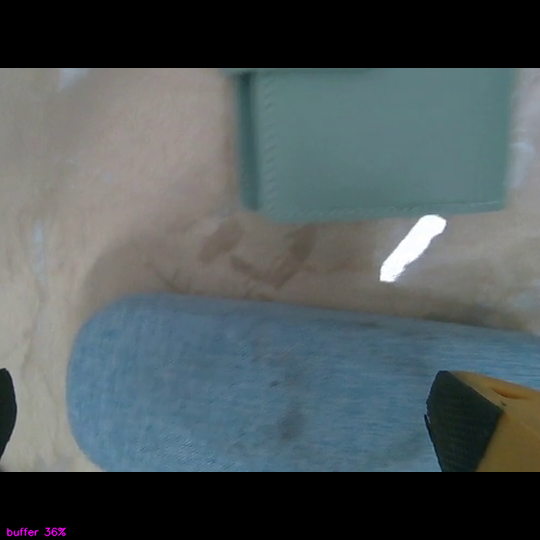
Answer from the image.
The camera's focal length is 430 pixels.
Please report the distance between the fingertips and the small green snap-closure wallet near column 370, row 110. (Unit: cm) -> Close to 8.6 cm.
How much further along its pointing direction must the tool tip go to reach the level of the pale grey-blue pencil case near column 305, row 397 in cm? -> About 1.8 cm, forward only.
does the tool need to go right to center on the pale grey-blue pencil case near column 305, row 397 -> yes
